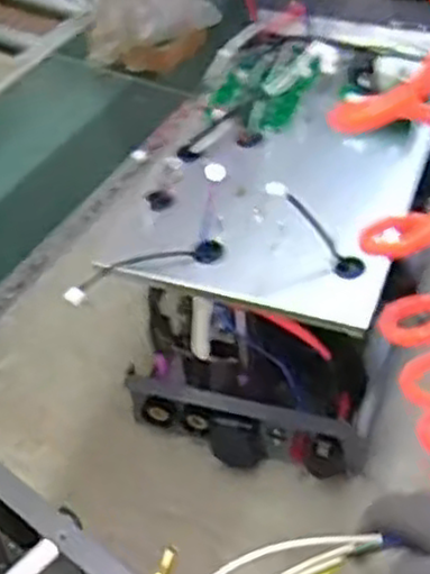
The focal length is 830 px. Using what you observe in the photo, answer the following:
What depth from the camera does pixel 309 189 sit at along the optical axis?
0.888 meters

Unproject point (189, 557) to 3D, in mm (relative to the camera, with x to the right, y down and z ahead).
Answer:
(-27, 280, 833)

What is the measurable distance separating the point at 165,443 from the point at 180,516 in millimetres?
81

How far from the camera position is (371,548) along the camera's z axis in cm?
48.3

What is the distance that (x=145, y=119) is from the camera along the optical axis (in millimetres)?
1386

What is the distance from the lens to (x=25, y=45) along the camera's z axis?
1.527 metres

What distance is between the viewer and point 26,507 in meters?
0.582

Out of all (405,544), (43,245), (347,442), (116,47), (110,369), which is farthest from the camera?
(116,47)

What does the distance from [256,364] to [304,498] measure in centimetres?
15.1

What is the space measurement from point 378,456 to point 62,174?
67.6 centimetres

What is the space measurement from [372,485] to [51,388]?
39.1 cm

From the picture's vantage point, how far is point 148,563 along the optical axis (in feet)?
2.768

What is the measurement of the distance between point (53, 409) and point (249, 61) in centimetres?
45.2

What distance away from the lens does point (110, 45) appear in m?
1.438

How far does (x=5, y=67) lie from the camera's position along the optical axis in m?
1.495

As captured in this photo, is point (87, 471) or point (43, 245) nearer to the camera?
point (87, 471)

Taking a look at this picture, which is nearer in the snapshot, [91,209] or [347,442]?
[347,442]

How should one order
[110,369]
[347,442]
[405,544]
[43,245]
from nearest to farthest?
[405,544], [347,442], [110,369], [43,245]

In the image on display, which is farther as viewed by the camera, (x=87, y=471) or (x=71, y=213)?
(x=71, y=213)

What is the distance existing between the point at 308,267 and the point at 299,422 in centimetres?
18.0

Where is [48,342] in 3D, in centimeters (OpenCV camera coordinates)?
(-20.5, 6.8, 101.9)

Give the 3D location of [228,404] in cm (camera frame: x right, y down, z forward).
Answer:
(1.4, 12.2, 84.5)

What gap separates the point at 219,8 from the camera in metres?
1.425
